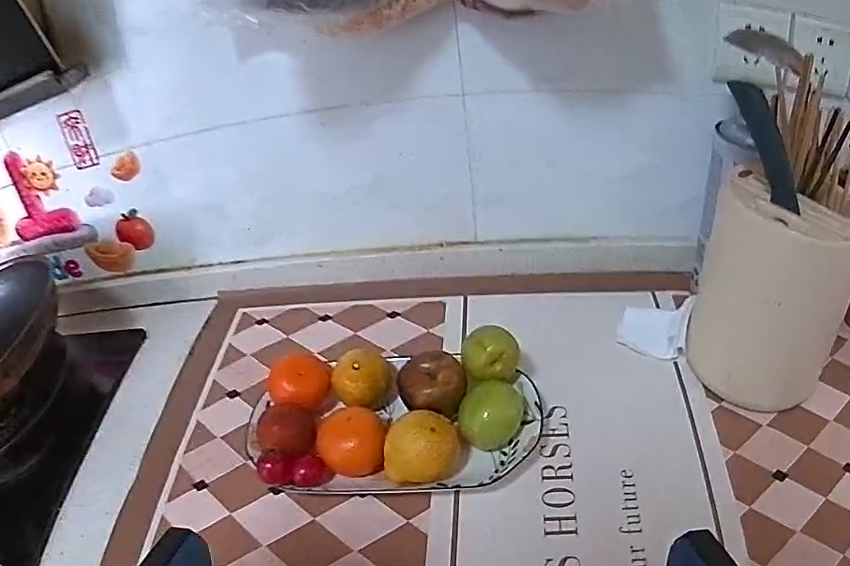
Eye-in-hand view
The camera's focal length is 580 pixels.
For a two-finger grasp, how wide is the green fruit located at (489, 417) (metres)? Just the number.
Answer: 0.054
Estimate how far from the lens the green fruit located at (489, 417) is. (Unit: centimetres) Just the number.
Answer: 47.8
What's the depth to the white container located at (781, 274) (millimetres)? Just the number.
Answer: 408
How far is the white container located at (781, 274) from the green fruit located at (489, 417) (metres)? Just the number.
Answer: 0.274
